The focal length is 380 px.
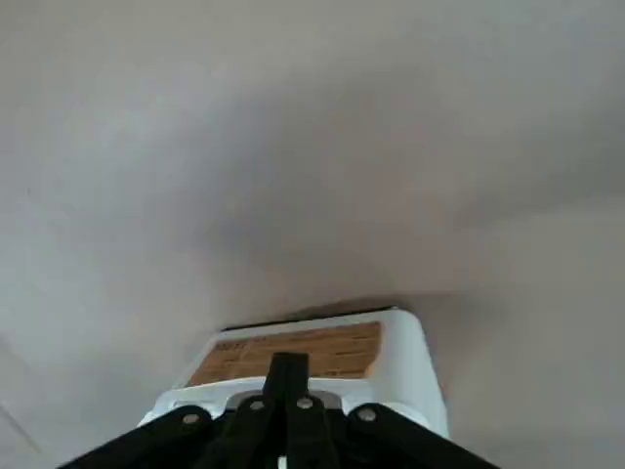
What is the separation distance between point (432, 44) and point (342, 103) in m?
0.062

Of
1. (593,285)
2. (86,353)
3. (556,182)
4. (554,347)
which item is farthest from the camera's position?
(86,353)

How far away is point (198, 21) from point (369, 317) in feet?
0.806

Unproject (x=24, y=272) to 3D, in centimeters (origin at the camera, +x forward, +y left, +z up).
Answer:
(40.6, 31.3, -3.9)

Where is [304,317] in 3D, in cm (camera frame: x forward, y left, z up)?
(33.8, 0.9, -7.2)

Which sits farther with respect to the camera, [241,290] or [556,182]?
[241,290]

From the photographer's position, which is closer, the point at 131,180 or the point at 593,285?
the point at 593,285

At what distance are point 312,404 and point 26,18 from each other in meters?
0.333

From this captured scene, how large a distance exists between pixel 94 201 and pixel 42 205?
2.42 inches

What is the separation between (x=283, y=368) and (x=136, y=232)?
0.259 metres

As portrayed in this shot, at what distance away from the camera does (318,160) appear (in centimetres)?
26.7

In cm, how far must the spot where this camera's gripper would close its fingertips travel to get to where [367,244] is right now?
15.0

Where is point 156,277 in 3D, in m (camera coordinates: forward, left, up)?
(0.360, 0.150, -0.039)

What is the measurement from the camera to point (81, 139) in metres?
0.307

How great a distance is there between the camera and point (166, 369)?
0.425 meters

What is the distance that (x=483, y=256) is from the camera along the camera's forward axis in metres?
0.270

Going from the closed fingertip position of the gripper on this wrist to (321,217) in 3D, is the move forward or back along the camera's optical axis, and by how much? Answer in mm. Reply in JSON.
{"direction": "forward", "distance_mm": 131}

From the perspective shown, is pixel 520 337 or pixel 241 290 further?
pixel 241 290

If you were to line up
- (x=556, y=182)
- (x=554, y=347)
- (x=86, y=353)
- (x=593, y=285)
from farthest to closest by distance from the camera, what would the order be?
(x=86, y=353), (x=554, y=347), (x=593, y=285), (x=556, y=182)

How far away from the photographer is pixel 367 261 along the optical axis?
295 mm

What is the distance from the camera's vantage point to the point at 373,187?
10.47 inches

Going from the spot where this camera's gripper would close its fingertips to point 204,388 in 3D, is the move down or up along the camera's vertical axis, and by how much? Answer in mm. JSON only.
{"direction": "down", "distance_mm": 55}

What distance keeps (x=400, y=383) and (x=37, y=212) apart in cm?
36.0

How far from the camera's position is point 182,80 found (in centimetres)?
26.4

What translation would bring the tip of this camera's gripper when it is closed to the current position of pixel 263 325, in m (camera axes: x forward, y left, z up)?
(0.200, 0.039, -0.030)

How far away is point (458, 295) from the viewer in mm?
290

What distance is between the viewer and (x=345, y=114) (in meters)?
0.248
